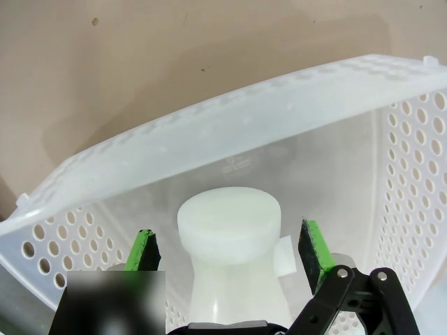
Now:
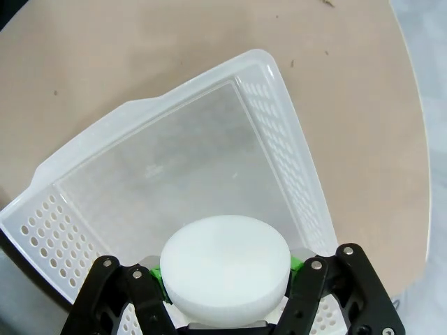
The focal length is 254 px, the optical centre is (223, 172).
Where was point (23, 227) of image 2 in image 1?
[26, 243]
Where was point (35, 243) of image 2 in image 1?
[47, 267]
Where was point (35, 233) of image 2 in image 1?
[46, 252]
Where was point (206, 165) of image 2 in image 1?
[307, 165]
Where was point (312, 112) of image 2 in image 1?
hidden
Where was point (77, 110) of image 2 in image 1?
[131, 55]
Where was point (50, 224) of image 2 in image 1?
[67, 232]
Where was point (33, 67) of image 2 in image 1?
out of view
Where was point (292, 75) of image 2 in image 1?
hidden
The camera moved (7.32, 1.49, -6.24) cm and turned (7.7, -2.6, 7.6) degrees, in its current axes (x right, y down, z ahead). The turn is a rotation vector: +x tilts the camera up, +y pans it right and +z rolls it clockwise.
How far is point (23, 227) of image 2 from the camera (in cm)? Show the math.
In image 1: (26, 243)
Lens distortion: too large to triangulate
Depth by eye ≈ 14.9 cm
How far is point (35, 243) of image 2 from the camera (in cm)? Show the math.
In image 1: (47, 267)
Lens distortion: too large to triangulate
Depth by eye ≈ 15.6 cm
